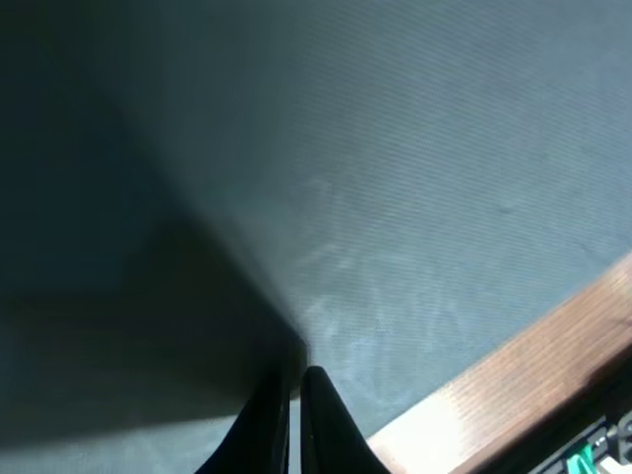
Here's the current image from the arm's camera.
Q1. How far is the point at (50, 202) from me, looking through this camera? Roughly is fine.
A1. 9 centimeters.

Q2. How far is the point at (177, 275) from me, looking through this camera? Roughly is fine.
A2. 11 centimeters.

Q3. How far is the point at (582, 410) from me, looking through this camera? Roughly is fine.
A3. 33 centimeters.

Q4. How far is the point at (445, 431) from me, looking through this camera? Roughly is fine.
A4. 28 centimeters.

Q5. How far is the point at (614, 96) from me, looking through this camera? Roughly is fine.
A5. 23 centimeters.

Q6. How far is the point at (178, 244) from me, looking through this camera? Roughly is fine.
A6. 11 centimeters.

